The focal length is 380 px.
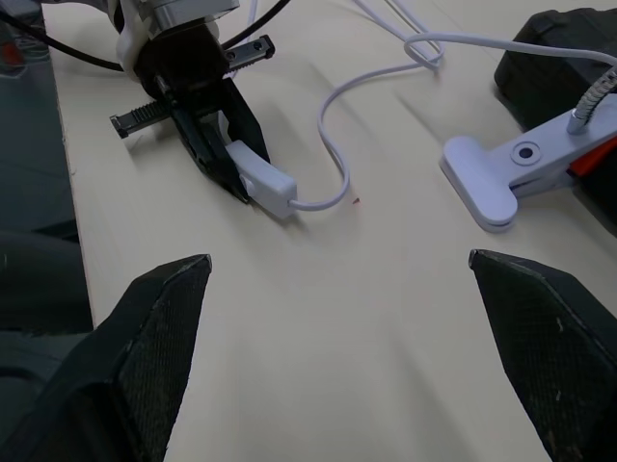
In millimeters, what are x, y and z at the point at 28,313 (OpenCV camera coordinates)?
(-254, 76, 347)

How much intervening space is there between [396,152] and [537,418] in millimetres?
234

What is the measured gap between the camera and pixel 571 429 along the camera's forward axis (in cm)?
6.4

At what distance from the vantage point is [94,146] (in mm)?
252

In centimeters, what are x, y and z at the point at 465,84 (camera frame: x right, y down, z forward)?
(14.6, -13.3, 34.2)

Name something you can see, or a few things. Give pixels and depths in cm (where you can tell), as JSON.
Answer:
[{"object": "cord", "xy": [322, 122]}, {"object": "white switch", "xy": [265, 183], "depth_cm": 21.8}, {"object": "black case", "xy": [552, 85], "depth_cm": 27.9}]

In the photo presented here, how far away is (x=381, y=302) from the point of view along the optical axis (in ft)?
0.71

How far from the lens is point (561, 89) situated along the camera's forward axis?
273 mm

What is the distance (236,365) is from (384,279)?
0.319 ft

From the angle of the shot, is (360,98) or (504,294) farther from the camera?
(360,98)

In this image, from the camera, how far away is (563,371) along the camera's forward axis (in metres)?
0.07

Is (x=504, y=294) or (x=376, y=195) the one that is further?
(x=376, y=195)

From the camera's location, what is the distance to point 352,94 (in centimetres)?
31.4

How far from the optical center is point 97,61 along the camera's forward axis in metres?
0.28

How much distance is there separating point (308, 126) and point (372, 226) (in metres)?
0.10

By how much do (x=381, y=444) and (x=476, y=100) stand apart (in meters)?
0.29

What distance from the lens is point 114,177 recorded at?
9.50 inches

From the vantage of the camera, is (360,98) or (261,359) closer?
(261,359)
